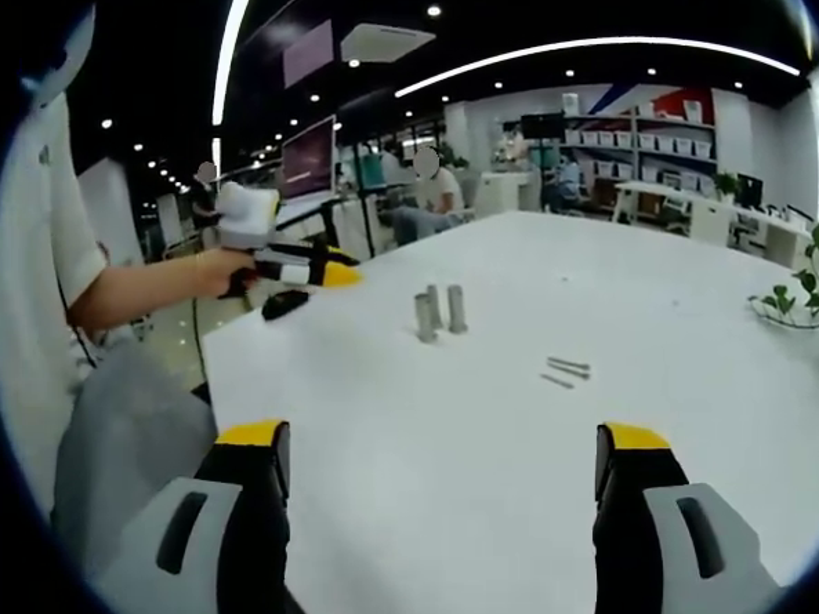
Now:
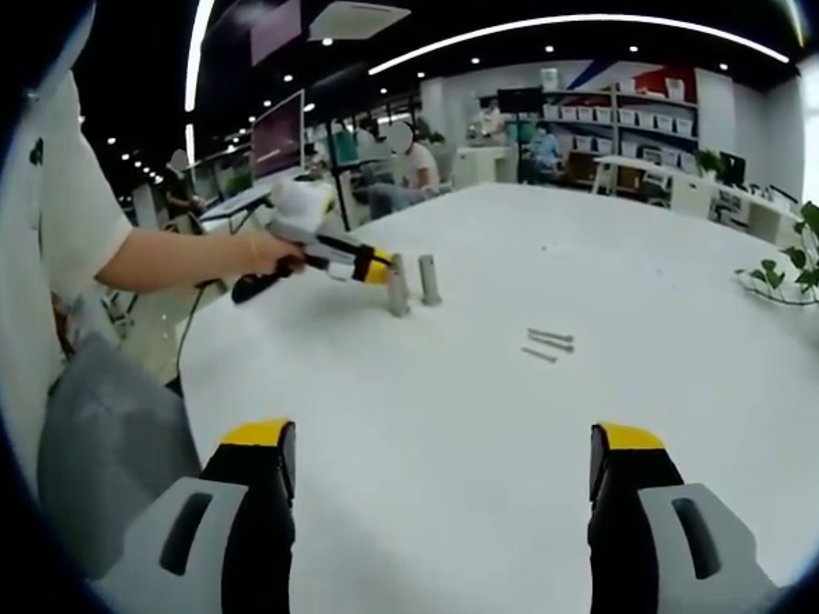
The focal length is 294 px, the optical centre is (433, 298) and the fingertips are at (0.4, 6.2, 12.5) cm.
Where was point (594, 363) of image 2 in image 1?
[609, 389]
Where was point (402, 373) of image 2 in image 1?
[428, 395]
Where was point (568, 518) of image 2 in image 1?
[574, 529]
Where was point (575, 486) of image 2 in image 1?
[582, 501]
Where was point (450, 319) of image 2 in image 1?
[474, 346]
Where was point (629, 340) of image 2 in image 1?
[641, 367]
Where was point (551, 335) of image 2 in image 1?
[569, 363]
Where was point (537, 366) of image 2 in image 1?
[554, 392]
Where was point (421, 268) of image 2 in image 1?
[450, 297]
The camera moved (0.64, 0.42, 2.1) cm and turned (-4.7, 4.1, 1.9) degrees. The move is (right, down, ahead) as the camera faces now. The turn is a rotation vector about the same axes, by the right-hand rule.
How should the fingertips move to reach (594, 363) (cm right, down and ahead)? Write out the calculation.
Same point in image 1: (609, 389)
Lens distortion: too large to triangulate
Depth by eye: about 25.6 cm
Right of the camera: about 16.0 cm
Down from the camera: about 6.5 cm
From the fingertips = (right, down, depth) - fingertips = (16.0, 6.5, 25.6) - (0.4, 6.2, 12.5) = (15.6, 0.3, 13.1) cm
Would the fingertips close on that exact spot? no
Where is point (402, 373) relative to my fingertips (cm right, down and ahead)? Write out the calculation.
Same point in image 1: (428, 395)
Lens distortion: small
Without the rotation = (428, 395) rotated by (4.7, -4.1, -1.9) degrees = (410, 370)
Disparity in x = 410 - 402 = 8 px, too small to triangulate
Depth by eye: about 28.2 cm
Right of the camera: about -3.1 cm
Down from the camera: about 7.4 cm
From the fingertips = (right, down, depth) - fingertips = (-3.1, 7.4, 28.2) - (0.4, 6.2, 12.5) = (-3.5, 1.2, 15.7) cm
Would the fingertips close on that exact spot? no
